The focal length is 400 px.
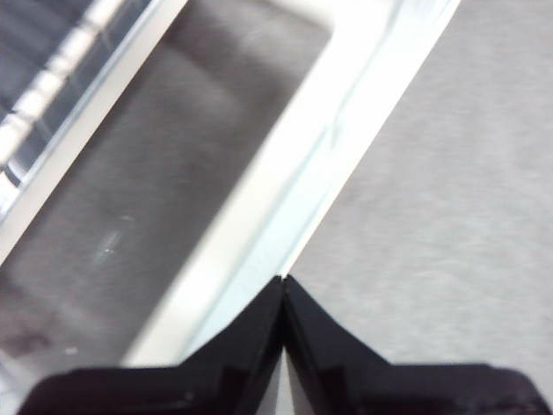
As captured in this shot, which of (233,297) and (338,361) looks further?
(233,297)

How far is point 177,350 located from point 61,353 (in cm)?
7.4

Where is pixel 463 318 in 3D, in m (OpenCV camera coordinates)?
(0.113, 0.067, 0.241)

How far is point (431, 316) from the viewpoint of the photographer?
0.796 ft

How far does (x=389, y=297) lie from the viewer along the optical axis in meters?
0.246

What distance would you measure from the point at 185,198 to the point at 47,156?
0.082m

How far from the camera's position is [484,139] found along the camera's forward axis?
252 mm

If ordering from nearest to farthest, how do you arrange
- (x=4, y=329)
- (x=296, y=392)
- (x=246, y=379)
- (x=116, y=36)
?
(x=246, y=379) < (x=296, y=392) < (x=116, y=36) < (x=4, y=329)

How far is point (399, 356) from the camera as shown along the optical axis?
24.1cm

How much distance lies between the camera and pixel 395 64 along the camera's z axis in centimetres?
26.1

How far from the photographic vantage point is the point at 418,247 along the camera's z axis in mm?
248

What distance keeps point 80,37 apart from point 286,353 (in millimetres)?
200

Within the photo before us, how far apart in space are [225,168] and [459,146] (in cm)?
15.0

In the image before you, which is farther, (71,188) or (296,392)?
(71,188)

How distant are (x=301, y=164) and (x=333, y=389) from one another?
0.206m

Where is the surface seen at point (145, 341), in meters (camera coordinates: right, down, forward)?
(-0.082, 0.084, 0.252)

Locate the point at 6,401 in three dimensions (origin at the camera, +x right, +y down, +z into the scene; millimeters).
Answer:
(-171, 123, 254)

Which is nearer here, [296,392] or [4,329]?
[296,392]

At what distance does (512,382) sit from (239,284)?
8.19 inches

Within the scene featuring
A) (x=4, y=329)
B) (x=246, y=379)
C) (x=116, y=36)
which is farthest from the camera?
(x=4, y=329)

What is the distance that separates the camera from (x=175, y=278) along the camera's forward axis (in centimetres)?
25.6

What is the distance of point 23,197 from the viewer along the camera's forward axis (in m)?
0.240

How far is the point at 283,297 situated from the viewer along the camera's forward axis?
0.367ft
